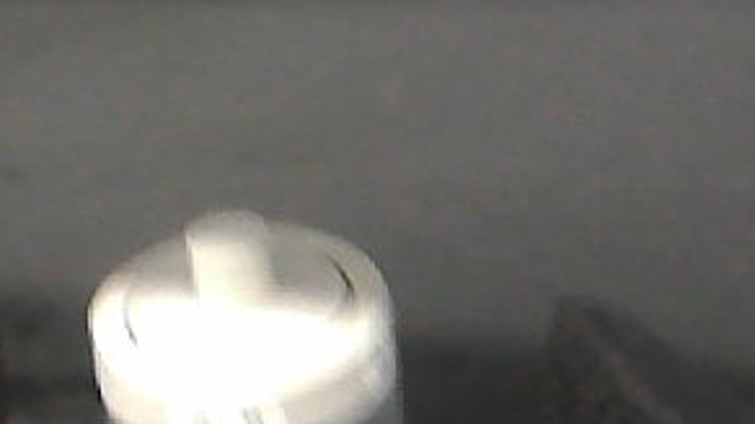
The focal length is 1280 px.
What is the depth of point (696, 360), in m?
0.44
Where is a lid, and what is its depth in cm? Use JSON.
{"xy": [244, 347], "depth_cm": 33.1}
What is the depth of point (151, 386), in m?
0.33
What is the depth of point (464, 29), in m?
0.74
